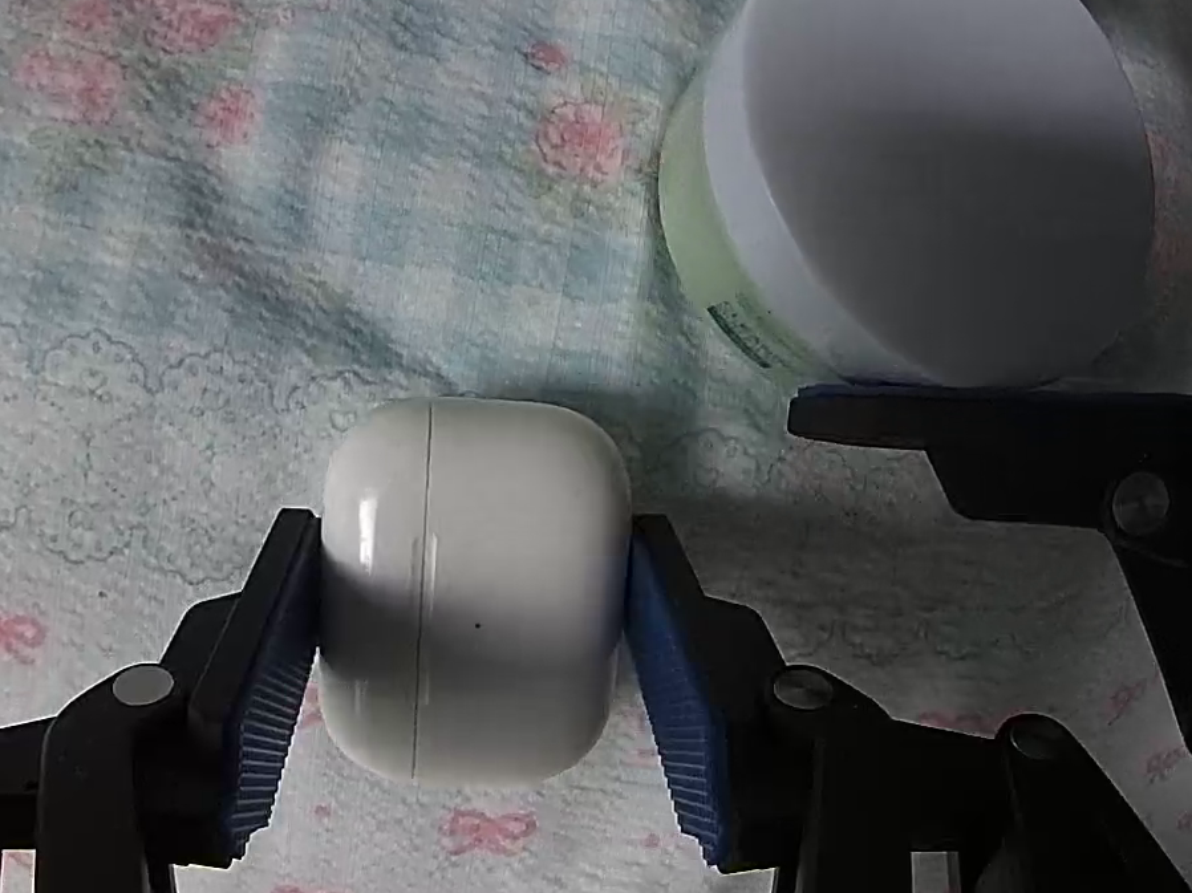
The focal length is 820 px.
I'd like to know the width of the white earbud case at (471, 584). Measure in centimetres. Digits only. 4.0
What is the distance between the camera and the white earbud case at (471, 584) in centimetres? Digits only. 9.9
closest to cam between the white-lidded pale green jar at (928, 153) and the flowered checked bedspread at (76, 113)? white-lidded pale green jar
